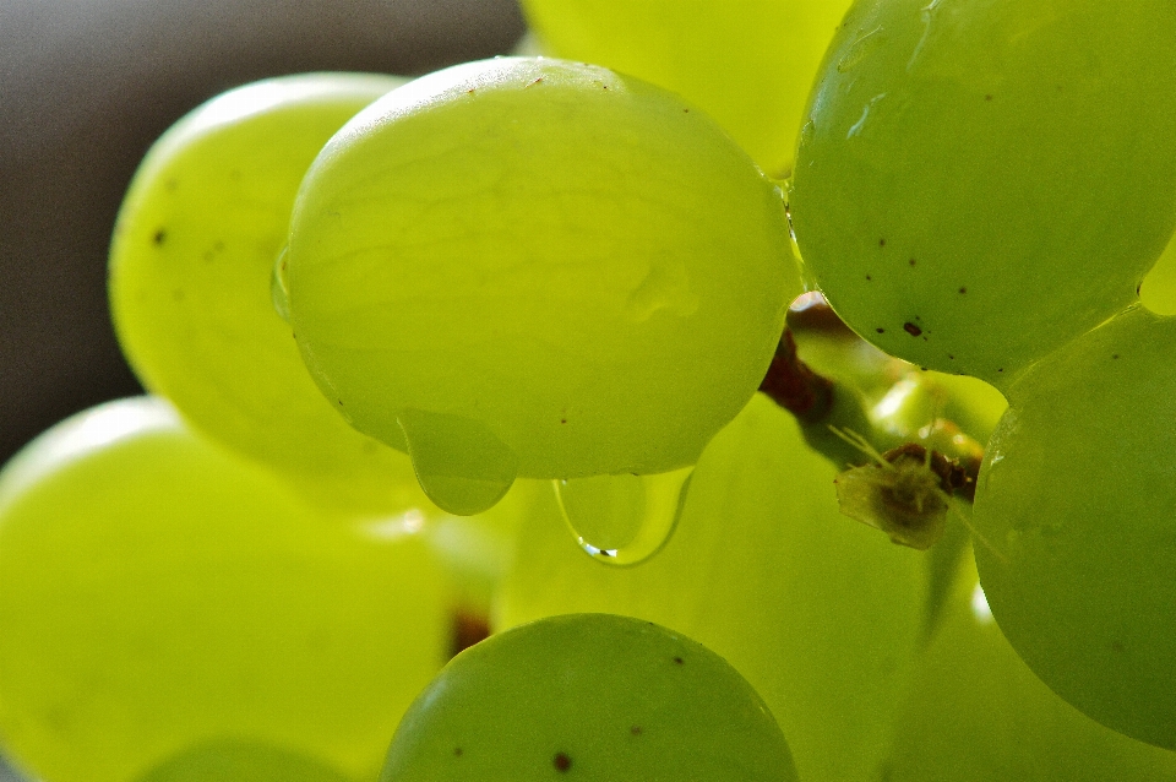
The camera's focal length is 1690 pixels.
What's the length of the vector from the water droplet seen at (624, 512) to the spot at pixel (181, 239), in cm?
around 2.5 cm
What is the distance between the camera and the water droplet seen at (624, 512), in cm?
around 6.7 cm
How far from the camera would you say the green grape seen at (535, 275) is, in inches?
around 2.3 in
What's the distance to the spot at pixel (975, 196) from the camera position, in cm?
around 5.7 cm
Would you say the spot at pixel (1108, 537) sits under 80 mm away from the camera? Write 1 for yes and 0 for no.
1
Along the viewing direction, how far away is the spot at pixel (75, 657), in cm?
around 8.2 cm
